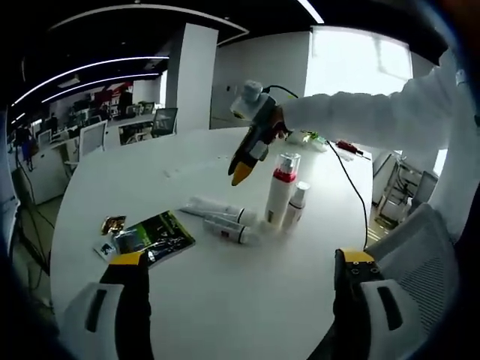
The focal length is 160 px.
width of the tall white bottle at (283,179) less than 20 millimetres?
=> no
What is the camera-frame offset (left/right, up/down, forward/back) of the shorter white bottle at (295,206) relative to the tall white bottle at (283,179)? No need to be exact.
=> right by 24 millimetres; down by 50 millimetres; back by 1 millimetre
